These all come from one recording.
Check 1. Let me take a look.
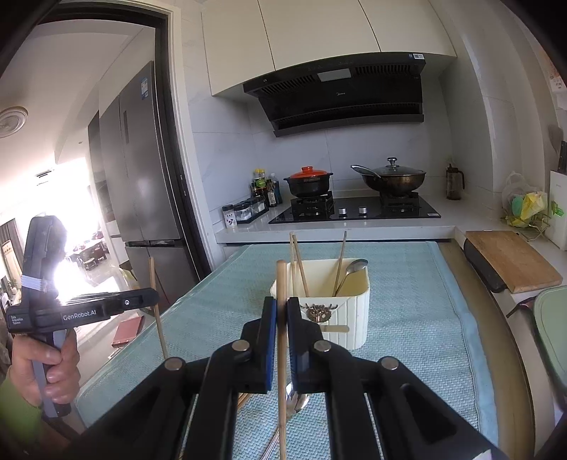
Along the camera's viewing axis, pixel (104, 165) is forty-six inches out.
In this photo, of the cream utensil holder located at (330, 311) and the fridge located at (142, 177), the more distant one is the fridge.
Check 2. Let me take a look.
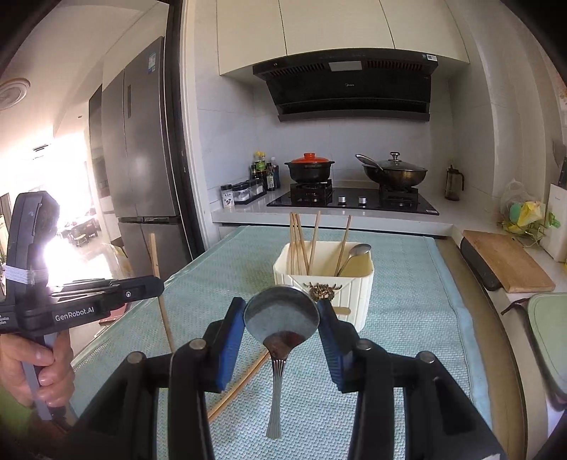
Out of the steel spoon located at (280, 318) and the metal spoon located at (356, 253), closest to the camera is the steel spoon.
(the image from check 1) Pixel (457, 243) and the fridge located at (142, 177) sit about fifty-nine inches from each other.
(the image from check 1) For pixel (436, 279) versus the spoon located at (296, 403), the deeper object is pixel (436, 279).
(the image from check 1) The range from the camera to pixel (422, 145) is thirty-seven inches.
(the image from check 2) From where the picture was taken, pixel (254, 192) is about forty-five inches away.
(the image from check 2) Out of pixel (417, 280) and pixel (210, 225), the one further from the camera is pixel (210, 225).
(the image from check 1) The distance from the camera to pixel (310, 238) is thirty-two inches.
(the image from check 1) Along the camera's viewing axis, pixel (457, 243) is twenty-three inches out.
